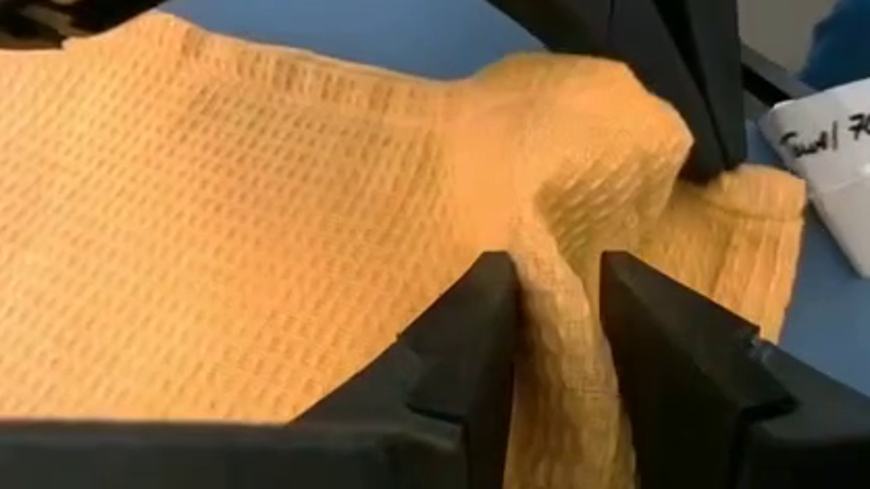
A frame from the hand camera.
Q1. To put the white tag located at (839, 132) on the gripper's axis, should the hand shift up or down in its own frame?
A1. Move up.

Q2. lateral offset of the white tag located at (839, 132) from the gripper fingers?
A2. Probably 5 cm to the right.

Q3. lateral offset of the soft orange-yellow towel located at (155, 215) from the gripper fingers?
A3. Probably 8 cm to the left.

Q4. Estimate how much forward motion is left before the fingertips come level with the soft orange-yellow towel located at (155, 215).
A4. 3 cm forward.

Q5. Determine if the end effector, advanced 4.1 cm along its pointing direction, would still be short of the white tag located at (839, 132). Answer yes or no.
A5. no

